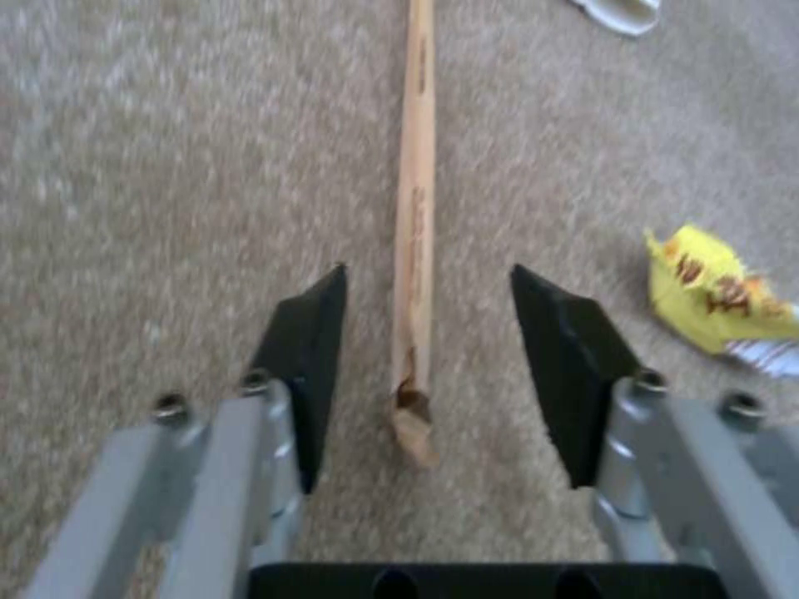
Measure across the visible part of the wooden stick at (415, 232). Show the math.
Actual size ≈ 1.6 cm
Edges: (395, 232), (433, 232)
Size in the image = 433 − 395 = 38 px
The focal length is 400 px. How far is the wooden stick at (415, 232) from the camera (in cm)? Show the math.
Distance = focal length × actual size / size in the image = 400 × 1.6 / 38 = 16.8 cm
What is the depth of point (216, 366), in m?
0.134
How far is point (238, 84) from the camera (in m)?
0.185
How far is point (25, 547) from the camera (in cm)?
10.1
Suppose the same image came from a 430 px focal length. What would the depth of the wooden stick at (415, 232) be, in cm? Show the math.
Distance = focal length × actual size / size in the image = 430 × 1.6 / 38 = 18.1 cm
